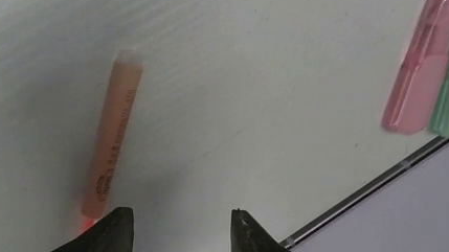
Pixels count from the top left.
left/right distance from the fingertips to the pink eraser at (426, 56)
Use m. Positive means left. -0.134
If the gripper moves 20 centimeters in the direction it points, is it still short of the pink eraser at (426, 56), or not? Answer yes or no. No.
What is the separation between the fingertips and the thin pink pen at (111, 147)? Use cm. 6.1
